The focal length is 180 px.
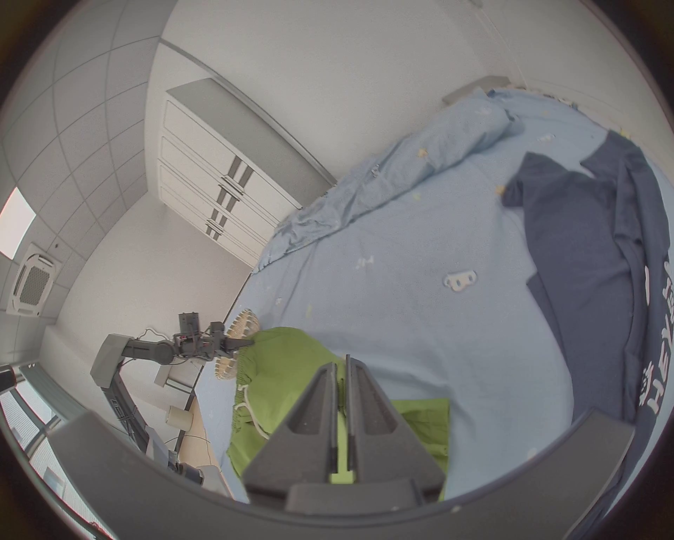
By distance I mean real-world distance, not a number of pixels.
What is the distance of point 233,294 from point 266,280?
211.8 centimetres

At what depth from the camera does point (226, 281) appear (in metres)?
2.579

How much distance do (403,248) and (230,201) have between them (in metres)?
1.717

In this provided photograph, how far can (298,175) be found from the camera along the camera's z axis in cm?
141.6

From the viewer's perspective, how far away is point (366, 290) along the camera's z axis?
0.374 metres

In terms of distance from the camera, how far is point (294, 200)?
1343 mm

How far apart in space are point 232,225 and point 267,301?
145.6 centimetres

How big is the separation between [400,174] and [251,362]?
67.0 centimetres

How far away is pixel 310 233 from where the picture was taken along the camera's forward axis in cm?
79.7

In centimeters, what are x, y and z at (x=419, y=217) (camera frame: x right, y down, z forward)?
(18.9, -11.9, 38.2)

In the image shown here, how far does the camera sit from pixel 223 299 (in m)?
2.581

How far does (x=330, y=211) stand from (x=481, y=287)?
23.34 inches

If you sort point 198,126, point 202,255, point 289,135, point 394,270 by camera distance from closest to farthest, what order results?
1. point 394,270
2. point 198,126
3. point 289,135
4. point 202,255

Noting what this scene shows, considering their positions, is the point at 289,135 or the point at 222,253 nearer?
the point at 289,135

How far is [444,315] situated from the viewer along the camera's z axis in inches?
9.02

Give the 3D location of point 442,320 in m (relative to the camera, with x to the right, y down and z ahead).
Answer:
(0.149, 0.070, 0.227)

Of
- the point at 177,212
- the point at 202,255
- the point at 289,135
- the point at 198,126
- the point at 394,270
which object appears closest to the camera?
the point at 394,270

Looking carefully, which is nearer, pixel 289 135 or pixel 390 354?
pixel 390 354

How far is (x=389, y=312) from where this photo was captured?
0.991ft

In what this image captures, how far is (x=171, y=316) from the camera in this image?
221.4 cm

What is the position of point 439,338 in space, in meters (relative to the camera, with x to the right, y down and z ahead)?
(0.139, 0.091, 0.217)

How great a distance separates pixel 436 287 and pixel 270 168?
141.2 cm

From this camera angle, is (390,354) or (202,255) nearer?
(390,354)
